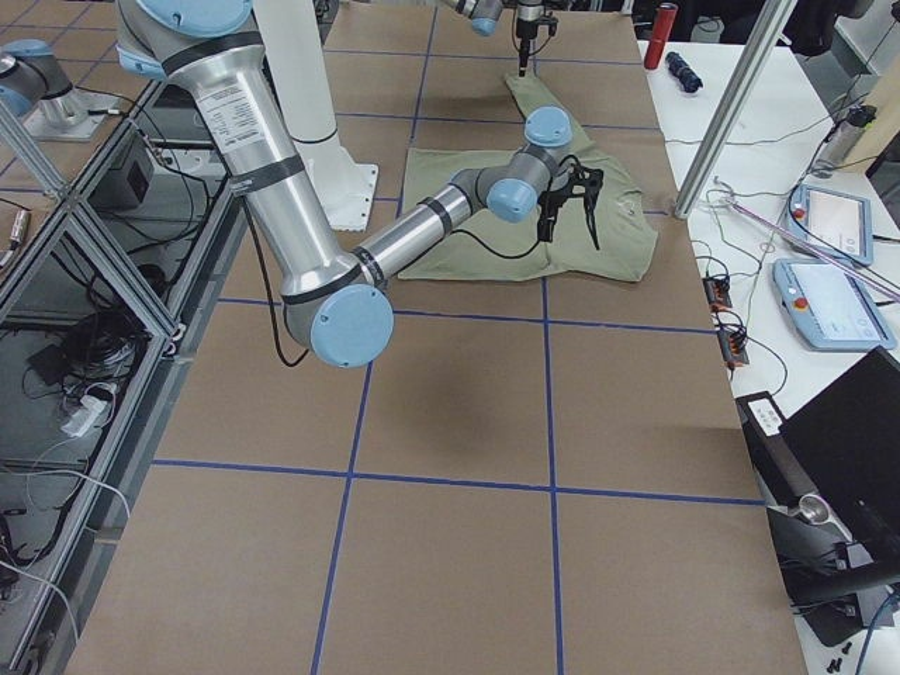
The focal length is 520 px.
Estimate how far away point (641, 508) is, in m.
0.985
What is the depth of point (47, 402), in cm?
191.3
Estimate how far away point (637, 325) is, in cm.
123.3
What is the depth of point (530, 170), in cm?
86.3
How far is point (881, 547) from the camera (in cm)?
88.0
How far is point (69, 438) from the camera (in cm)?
184.5
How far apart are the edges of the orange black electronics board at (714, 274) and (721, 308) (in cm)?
9.2
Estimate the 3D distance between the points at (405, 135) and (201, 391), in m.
1.003
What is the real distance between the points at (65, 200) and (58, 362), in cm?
77.2
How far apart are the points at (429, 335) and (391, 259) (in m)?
0.363
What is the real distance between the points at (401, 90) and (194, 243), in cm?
122.7
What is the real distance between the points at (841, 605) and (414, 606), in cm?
79.0
